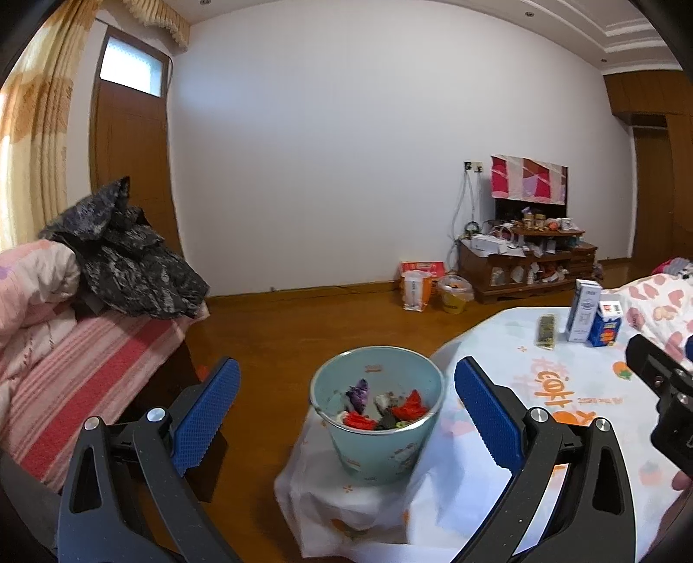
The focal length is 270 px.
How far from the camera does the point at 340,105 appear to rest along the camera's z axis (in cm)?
171.7

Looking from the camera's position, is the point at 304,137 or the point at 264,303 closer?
the point at 304,137

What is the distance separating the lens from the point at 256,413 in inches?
42.89

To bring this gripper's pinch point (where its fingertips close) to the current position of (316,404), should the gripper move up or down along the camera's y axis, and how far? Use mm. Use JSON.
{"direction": "down", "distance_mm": 151}

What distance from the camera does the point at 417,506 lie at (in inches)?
9.77

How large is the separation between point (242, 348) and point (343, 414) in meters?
1.344

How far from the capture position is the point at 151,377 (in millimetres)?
494

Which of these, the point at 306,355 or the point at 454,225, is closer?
the point at 306,355

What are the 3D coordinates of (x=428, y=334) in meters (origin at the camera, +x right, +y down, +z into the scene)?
(0.515, 0.315, 1.611)

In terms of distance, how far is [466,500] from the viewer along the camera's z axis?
0.687 feet

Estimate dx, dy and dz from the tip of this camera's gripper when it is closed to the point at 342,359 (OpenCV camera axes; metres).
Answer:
(-0.008, 0.109, 0.375)

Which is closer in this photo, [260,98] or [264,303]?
[260,98]

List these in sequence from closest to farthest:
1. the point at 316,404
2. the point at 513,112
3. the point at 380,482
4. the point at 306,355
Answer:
the point at 316,404 → the point at 380,482 → the point at 306,355 → the point at 513,112

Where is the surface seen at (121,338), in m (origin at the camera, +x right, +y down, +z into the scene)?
(-0.471, 0.111, 0.404)

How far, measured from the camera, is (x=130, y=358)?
1.376ft

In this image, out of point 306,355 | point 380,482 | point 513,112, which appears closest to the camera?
point 380,482

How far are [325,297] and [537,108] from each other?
2776mm

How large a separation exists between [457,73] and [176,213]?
271.6 cm

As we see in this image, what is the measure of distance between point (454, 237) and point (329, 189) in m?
1.115

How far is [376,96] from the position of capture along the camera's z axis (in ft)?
5.557

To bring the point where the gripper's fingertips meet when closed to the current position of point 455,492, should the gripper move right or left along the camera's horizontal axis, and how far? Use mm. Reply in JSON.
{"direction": "right", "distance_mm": 131}

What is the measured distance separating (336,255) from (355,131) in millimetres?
1014

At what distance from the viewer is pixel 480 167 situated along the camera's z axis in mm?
1920

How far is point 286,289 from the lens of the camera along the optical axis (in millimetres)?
2270

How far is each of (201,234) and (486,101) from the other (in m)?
2.736

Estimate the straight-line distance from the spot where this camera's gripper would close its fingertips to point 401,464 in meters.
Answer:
0.399

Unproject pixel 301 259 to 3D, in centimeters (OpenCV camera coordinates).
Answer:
(-37.1, -20.8, 217.2)
